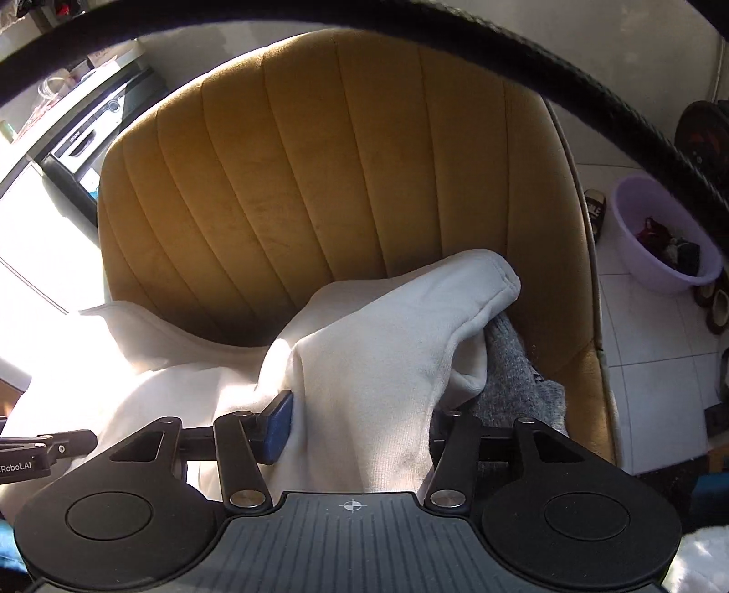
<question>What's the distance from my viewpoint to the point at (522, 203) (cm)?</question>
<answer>Roughly 17.6 centimeters.</answer>
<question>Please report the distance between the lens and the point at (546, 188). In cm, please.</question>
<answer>Roughly 16.5 centimeters.</answer>
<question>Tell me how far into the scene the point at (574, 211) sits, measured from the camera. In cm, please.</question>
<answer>Roughly 16.7 centimeters.</answer>
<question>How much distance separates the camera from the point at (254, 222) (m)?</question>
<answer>Roughly 0.231 meters.</answer>
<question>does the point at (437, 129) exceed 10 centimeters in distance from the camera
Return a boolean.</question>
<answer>True</answer>
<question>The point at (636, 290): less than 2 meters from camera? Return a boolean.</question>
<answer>True</answer>
